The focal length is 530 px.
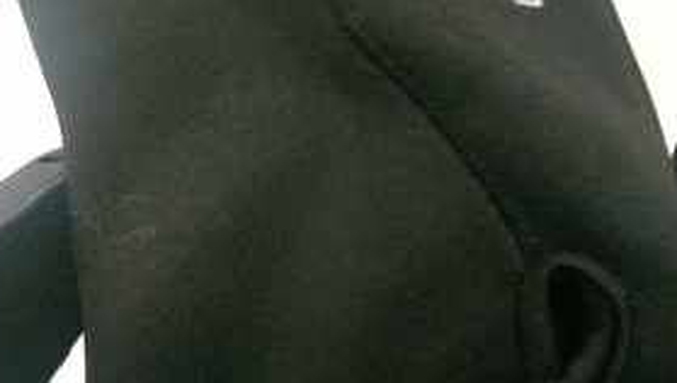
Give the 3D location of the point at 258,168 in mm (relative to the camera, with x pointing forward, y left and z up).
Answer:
(65, 10, 3)

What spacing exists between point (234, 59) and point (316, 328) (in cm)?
3.5

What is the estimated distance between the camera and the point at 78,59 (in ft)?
0.230

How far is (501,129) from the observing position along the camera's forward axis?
6.0 centimetres

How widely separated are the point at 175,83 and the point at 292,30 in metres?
0.016

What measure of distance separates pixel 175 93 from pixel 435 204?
0.117ft

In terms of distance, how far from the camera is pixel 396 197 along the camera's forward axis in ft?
0.206

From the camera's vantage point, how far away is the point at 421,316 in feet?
0.202

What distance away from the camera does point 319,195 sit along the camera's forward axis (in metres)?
0.065

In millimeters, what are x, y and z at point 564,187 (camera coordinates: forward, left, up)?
(59, -26, 0)

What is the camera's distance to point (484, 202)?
0.200 feet

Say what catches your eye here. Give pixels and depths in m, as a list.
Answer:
- black glove (328, 183): 0.065 m

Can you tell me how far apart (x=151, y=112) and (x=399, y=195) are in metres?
0.033

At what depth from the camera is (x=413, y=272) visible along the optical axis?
0.061 m

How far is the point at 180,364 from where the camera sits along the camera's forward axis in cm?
6.2
